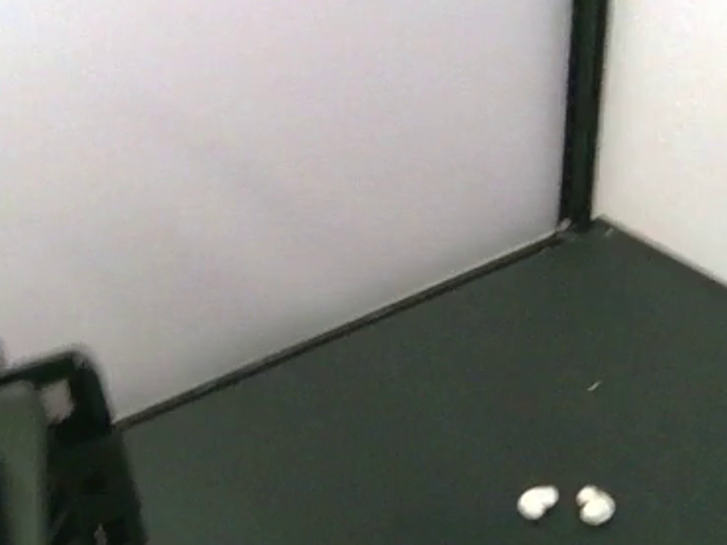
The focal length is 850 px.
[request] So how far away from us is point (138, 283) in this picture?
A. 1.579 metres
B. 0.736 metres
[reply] B.
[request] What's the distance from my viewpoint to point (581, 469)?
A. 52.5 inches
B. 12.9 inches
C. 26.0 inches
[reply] C.
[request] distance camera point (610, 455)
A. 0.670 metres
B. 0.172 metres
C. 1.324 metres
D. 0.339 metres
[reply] A.
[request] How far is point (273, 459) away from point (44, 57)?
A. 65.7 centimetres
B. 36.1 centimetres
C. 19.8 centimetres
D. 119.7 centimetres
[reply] B.
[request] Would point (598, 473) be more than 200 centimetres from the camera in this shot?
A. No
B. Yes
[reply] A.
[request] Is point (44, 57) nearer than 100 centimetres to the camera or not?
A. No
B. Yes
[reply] B.
